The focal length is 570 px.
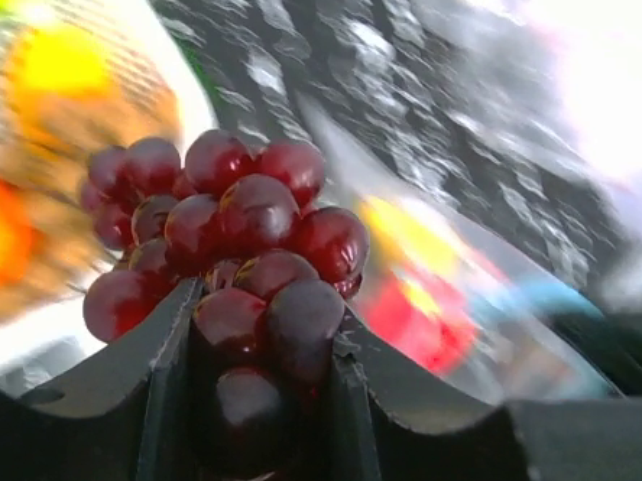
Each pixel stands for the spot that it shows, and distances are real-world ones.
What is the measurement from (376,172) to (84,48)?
288 millimetres

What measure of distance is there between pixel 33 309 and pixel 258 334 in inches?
8.83

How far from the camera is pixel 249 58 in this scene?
1.525 feet

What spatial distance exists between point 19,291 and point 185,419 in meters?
0.23

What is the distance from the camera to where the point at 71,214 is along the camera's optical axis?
0.28 m

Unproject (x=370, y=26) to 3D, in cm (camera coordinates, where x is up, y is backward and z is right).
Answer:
(20.7, -54.3, 4.8)

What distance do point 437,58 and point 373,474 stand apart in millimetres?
576

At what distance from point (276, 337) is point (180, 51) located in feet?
1.24

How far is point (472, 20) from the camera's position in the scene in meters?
0.55

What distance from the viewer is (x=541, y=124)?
2.022 ft

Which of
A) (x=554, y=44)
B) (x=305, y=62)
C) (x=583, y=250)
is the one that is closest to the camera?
(x=305, y=62)

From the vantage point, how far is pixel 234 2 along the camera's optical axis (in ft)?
1.51

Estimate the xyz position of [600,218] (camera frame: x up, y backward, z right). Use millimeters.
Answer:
(28, -741, 350)

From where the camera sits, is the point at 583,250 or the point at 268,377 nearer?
the point at 268,377

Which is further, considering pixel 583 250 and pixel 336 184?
pixel 583 250

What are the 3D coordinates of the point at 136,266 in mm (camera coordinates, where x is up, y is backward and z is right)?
(-7, -148, -50)

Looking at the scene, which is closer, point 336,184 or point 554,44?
point 336,184

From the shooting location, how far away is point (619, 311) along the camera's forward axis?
31.4cm

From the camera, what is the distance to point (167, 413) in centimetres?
8.4

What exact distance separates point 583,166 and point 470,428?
2.221 feet

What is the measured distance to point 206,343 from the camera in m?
0.11

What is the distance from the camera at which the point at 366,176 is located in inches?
20.86

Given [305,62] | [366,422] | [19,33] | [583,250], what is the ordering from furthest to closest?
1. [583,250]
2. [305,62]
3. [19,33]
4. [366,422]
